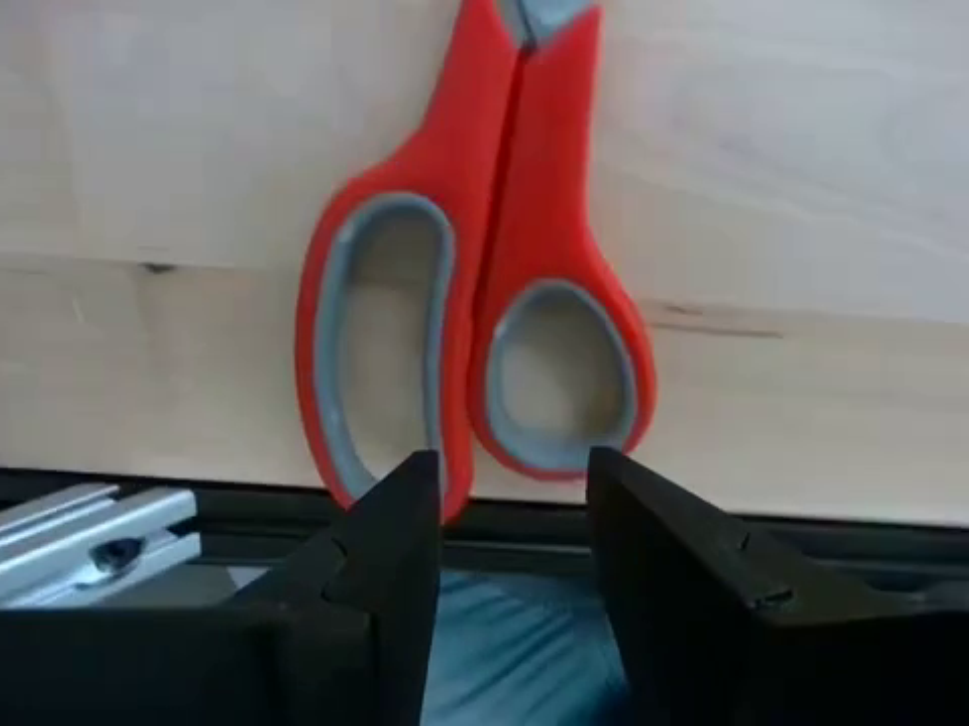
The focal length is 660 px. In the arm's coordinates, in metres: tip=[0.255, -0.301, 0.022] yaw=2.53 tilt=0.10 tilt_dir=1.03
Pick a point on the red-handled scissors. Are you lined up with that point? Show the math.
Red-handled scissors: pixel (471, 303)
Spot straight below the gripper: (509, 379)
Gap right in the picture ≈ -0.007 m
Gap up in the picture ≈ 0.019 m
Picture right, in the arm's axes = (cos(yaw), sin(yaw)) = (cos(2.53), sin(2.53)) = (-0.819, 0.574)
Picture up, in the arm's axes = (-sin(yaw), cos(yaw)) = (-0.574, -0.819)
Move = gap right × picture right + gap up × picture up = -0.007 × (-0.819, 0.574) + 0.019 × (-0.574, -0.819) = (-0.005, -0.020) m
Goal = tip + move = (0.255, -0.301) + (-0.005, -0.020) = (0.250, -0.321) m
Distance to move = √((-0.005)² + (-0.020)²) = 0.021 m
Lined up (within 0.02 m)? 0.021 ≥ 0.02, so no
